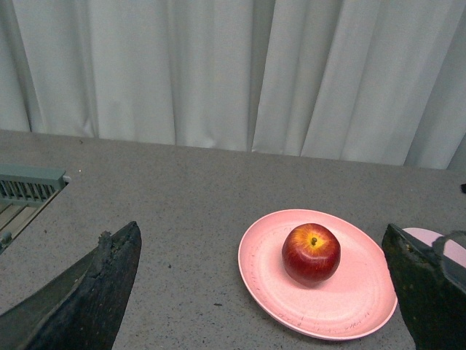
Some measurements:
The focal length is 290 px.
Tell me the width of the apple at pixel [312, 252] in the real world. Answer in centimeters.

7.5 cm

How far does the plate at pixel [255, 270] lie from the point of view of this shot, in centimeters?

42.4 cm

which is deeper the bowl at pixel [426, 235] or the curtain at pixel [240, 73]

the curtain

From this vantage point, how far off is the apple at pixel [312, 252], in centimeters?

37.9 cm

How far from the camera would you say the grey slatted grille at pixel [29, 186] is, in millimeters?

610 mm

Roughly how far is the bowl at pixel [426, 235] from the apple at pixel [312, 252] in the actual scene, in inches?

8.9 in

